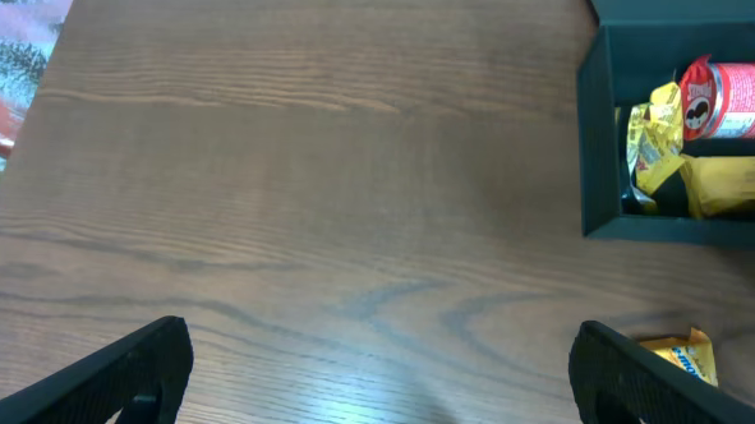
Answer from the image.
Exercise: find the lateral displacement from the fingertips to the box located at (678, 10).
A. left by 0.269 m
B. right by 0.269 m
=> B. right by 0.269 m
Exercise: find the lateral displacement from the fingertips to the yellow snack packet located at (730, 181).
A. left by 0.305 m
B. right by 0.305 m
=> B. right by 0.305 m
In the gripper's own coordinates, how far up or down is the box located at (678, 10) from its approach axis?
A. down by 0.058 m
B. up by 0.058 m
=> B. up by 0.058 m
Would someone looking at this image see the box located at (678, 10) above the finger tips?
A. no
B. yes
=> B. yes
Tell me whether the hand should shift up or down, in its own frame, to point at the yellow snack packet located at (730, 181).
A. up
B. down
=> B. down
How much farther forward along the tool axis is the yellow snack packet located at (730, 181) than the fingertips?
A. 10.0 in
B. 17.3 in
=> A. 10.0 in
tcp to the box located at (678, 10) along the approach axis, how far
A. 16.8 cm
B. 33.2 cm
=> B. 33.2 cm
